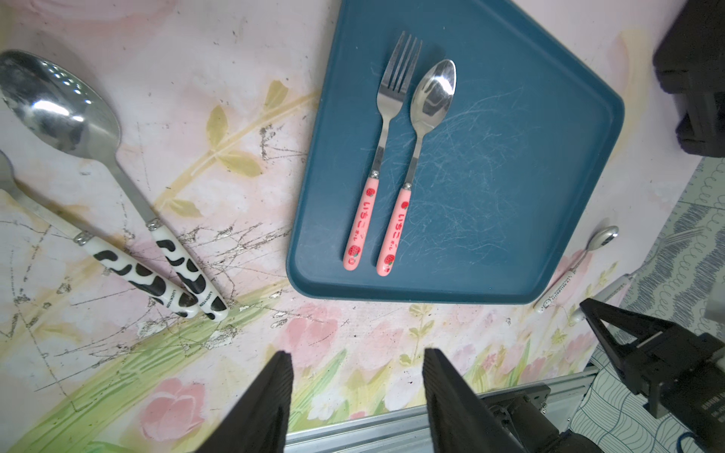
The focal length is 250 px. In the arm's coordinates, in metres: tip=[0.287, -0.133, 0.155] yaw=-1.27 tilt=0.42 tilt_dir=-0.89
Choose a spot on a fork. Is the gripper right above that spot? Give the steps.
Fork: at (398, 73)
Going straight down, the gripper lands at: (296, 236)
Gap right in the image: about 0.086 m
Gap up in the image: about 0.119 m
Image right, in the arm's axes = (cos(yaw), sin(yaw)) = (cos(-1.27), sin(-1.27)) = (0.296, -0.955)
Image up, in the arm's axes = (-sin(yaw), cos(yaw)) = (0.955, 0.296)
Move = gap right * image right + gap up * image up = 0.086 * (0.296, -0.955) + 0.119 * (0.955, 0.296) = (0.139, -0.047) m
New position = tip + move = (0.287, -0.133) + (0.139, -0.047) = (0.426, -0.180) m
Length of the move = sqrt(0.139^2 + (-0.047)^2) = 0.147 m
Lined up (within 0.02 m)? 0.147 >= 0.02, so no
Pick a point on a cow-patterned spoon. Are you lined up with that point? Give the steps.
Cow-patterned spoon: at (142, 277)
Going straight down, the gripper lands at: (296, 236)
Gap right in the image: about -0.106 m
Gap up in the image: about -0.011 m
Image right, in the arm's axes = (cos(yaw), sin(yaw)) = (cos(-1.27), sin(-1.27)) = (0.296, -0.955)
Image up, in the arm's axes = (-sin(yaw), cos(yaw)) = (0.955, 0.296)
Move = gap right * image right + gap up * image up = -0.106 * (0.296, -0.955) + (-0.011) * (0.955, 0.296) = (-0.042, 0.098) m
New position = tip + move = (0.287, -0.133) + (-0.042, 0.098) = (0.245, -0.035) m
Length of the move = sqrt((-0.042)^2 + 0.098^2) = 0.107 m
Lined up (within 0.02 m)? 0.107 >= 0.02, so no
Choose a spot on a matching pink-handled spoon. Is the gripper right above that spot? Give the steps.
Matching pink-handled spoon: at (436, 87)
Going straight down, the gripper lands at: (296, 236)
Gap right in the image: about 0.114 m
Gap up in the image: about 0.109 m
Image right, in the arm's axes = (cos(yaw), sin(yaw)) = (cos(-1.27), sin(-1.27)) = (0.296, -0.955)
Image up, in the arm's axes = (-sin(yaw), cos(yaw)) = (0.955, 0.296)
Move = gap right * image right + gap up * image up = 0.114 * (0.296, -0.955) + 0.109 * (0.955, 0.296) = (0.138, -0.077) m
New position = tip + move = (0.287, -0.133) + (0.138, -0.077) = (0.425, -0.210) m
Length of the move = sqrt(0.138^2 + (-0.077)^2) = 0.158 m
Lined up (within 0.02 m)? 0.158 >= 0.02, so no
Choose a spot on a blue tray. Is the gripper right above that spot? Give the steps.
Blue tray: at (514, 154)
Going straight down, the gripper lands at: (296, 236)
Gap right in the image: about 0.237 m
Gap up in the image: about 0.055 m
Image right, in the arm's axes = (cos(yaw), sin(yaw)) = (cos(-1.27), sin(-1.27)) = (0.296, -0.955)
Image up, in the arm's axes = (-sin(yaw), cos(yaw)) = (0.955, 0.296)
Move = gap right * image right + gap up * image up = 0.237 * (0.296, -0.955) + 0.055 * (0.955, 0.296) = (0.123, -0.210) m
New position = tip + move = (0.287, -0.133) + (0.123, -0.210) = (0.410, -0.343) m
Length of the move = sqrt(0.123^2 + (-0.210)^2) = 0.243 m
Lined up (within 0.02 m)? 0.243 >= 0.02, so no
